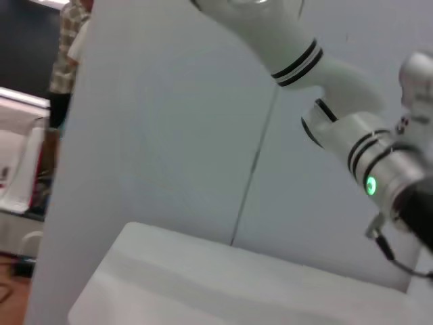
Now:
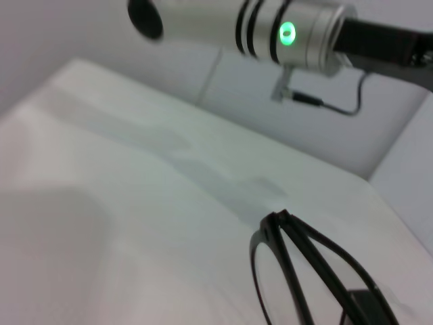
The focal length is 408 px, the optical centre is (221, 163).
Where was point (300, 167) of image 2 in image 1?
[338, 293]
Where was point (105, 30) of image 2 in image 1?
[154, 199]
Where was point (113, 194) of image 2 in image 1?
out of view
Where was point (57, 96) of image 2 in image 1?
[125, 261]
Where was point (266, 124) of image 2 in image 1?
[300, 257]
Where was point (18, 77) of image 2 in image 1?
[85, 248]
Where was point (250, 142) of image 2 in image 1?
[288, 275]
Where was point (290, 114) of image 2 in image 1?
[319, 245]
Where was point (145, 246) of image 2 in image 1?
out of view
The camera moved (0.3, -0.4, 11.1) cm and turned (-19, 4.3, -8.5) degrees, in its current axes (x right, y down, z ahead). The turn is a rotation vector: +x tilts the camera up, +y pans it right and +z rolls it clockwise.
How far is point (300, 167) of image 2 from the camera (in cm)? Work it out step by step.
Same point in image 1: (338, 293)
Lens distortion: small
Corrected for the turn = (338, 293) rotated by (19, -4.3, 8.5) degrees = (291, 165)
Parallax in x = 291 - 300 = -9 px, too small to triangulate
Estimated depth: about 66.3 cm
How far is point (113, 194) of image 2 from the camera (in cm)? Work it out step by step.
Same point in image 1: out of view, so can't triangulate
Estimated depth: about 36.9 cm
